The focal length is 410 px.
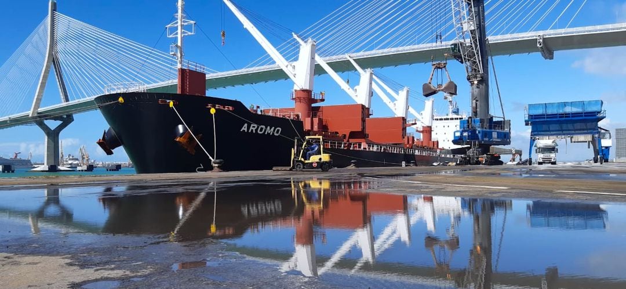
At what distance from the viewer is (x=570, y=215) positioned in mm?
6207

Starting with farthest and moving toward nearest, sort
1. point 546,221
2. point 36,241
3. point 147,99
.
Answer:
point 147,99 → point 546,221 → point 36,241

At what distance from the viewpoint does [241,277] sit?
3.16 meters

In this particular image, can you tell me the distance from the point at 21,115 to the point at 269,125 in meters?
53.8

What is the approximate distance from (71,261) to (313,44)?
3159 centimetres

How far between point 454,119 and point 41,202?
225 ft

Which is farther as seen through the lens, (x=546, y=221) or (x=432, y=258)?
(x=546, y=221)

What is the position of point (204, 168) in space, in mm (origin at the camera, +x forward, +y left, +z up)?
(23828, 6329, -1408)

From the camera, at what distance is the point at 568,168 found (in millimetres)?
33438

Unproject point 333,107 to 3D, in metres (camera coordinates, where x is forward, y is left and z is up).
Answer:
(39.25, -1.98, 3.61)

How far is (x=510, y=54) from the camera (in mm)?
63281

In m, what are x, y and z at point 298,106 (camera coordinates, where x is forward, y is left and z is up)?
(33.84, 1.23, 3.16)

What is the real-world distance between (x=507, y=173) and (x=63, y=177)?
23.1 metres

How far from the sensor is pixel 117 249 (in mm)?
4195

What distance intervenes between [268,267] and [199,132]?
2039cm

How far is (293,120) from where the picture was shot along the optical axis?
2939 cm

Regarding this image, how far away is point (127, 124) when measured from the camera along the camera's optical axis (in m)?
22.5

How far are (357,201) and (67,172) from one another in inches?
3044

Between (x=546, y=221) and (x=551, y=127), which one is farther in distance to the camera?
(x=551, y=127)

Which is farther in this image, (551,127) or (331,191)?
(551,127)

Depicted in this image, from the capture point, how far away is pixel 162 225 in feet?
18.8

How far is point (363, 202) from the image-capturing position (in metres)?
8.25

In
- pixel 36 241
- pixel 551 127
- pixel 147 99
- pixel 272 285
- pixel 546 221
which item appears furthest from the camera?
pixel 551 127
